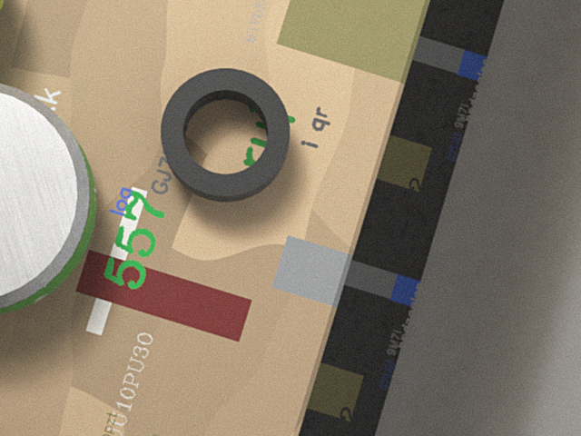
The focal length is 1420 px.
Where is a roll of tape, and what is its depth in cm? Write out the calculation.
Position in the image: (211, 92)
Endpoints: (225, 68), (225, 201)
Size in the image = 201 - 68 = 133 px
Actual size ≈ 5.0 cm
Distance from the camera = focal length × actual size / size in the image = 1420 × 5.0 / 133 = 53.4 cm
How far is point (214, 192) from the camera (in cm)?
53.3
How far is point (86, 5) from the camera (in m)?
0.558
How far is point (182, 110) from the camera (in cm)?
53.6
